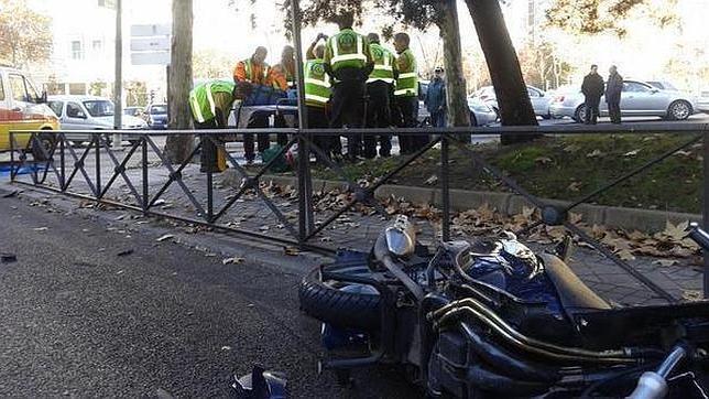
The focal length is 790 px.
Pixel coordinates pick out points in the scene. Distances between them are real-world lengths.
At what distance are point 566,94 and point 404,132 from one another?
24944 mm

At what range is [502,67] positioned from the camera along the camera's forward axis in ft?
32.5

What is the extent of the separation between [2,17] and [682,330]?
57.7 metres

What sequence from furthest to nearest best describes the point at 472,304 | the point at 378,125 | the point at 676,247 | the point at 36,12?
1. the point at 36,12
2. the point at 378,125
3. the point at 676,247
4. the point at 472,304

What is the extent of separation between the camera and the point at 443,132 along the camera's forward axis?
5523 mm

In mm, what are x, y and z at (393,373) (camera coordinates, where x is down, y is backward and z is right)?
(865, -3924, 195)

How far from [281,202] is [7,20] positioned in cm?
5195

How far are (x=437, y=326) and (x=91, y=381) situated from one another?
1.97 metres

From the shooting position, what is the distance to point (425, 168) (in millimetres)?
8617

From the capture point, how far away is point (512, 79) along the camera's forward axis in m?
9.85

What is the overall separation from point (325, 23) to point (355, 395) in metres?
7.94

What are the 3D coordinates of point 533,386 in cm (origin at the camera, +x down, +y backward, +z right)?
(58, -242, 55)

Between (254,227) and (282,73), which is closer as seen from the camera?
(254,227)

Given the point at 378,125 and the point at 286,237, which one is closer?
the point at 286,237

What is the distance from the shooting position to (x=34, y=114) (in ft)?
66.8

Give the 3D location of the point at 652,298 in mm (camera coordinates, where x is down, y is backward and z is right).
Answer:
(614, -4898, 1855)

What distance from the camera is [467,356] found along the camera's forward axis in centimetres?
262

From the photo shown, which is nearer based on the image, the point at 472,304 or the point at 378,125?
the point at 472,304

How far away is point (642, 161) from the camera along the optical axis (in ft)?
22.0

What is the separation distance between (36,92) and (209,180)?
14707 millimetres

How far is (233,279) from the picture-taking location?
20.1ft

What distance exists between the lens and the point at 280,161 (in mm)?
7934

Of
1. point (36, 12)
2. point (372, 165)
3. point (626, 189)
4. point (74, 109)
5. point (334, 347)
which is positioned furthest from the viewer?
point (36, 12)
